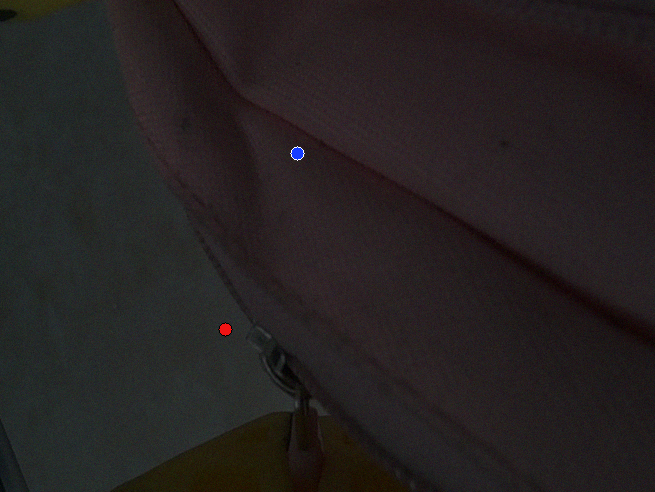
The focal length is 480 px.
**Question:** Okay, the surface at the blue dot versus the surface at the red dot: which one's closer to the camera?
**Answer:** The surface at the blue dot

